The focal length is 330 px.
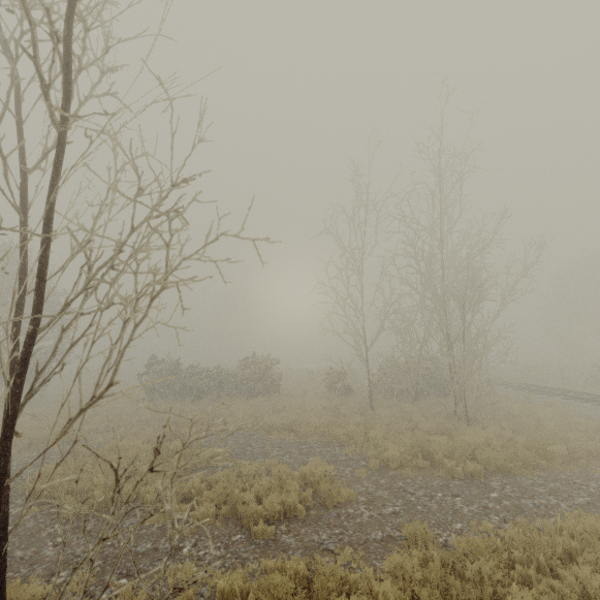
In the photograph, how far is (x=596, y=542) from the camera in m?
5.98

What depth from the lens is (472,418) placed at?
609 inches

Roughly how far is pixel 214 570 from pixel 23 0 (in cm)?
856

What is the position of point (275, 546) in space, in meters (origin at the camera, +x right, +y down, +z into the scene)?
(-0.51, 5.17, 6.97)

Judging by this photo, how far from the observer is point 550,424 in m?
14.1

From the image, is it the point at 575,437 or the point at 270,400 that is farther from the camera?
the point at 270,400

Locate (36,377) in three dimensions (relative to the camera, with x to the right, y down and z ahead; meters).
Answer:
(-2.83, 0.83, 3.61)

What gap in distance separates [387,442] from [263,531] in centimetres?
668

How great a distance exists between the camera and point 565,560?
6109 millimetres

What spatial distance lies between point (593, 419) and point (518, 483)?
925 centimetres

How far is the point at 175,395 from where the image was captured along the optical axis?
941 inches

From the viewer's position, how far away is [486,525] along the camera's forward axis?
7254 millimetres

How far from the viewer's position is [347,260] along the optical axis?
20230mm

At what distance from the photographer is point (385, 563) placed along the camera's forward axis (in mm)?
5533

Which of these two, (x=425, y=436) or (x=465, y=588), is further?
(x=425, y=436)

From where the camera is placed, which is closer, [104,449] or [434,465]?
[434,465]

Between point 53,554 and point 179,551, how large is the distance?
2645 millimetres

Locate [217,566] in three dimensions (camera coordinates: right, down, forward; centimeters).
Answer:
(-158, 513, 642)

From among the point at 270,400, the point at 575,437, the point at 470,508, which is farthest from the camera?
the point at 270,400

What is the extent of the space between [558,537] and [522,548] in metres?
0.98

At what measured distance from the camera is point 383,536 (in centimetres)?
719

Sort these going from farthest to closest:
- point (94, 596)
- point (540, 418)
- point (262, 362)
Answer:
point (262, 362), point (540, 418), point (94, 596)
